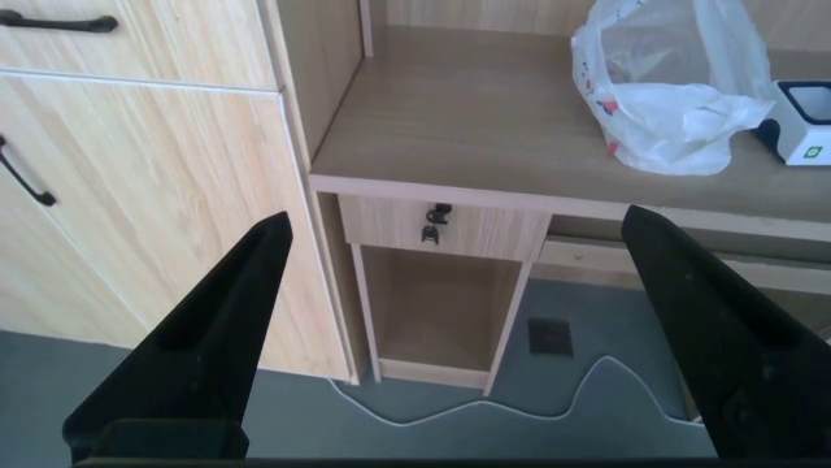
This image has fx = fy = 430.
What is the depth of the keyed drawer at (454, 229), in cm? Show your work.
Physical size ≈ 27.3 cm
Endpoints: (343, 219), (542, 237)
Size in pixels = √((542 − 343)² + (237 − 219)²) = 200 px
Distance from the camera = focal length × physical size / size in pixels = 430 × 27.3 / 200 = 58.7 cm
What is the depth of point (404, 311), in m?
1.023
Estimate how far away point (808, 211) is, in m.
0.514
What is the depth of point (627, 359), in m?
1.073
